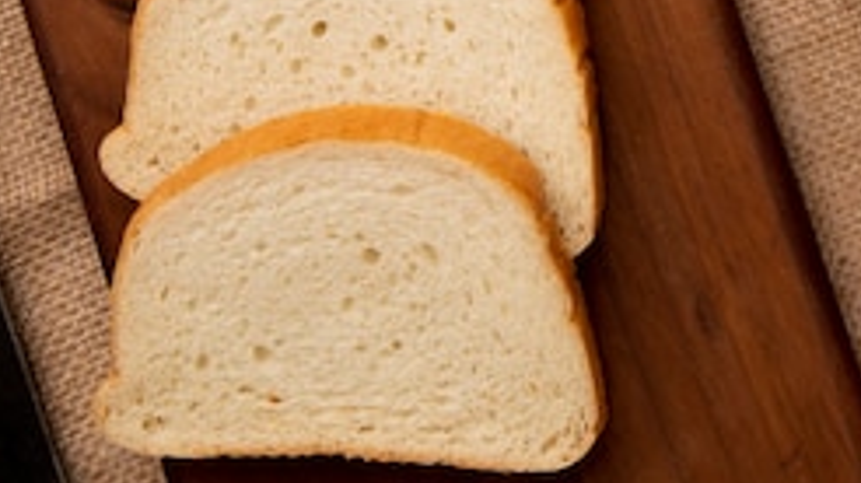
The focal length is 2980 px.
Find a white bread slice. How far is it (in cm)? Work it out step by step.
Location: (351, 302)
Opposite edges: (113, 292), (582, 313)
Span in the image = sqrt((582 - 113)^2 + (313 - 292)^2) = 469 px
True span ≈ 10.7 cm
Depth = focal length * true span / span in the image = 2980 * 10.7 / 469 = 68.0 cm
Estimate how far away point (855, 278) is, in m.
0.714
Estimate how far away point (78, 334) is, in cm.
71.5
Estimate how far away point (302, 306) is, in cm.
68.3
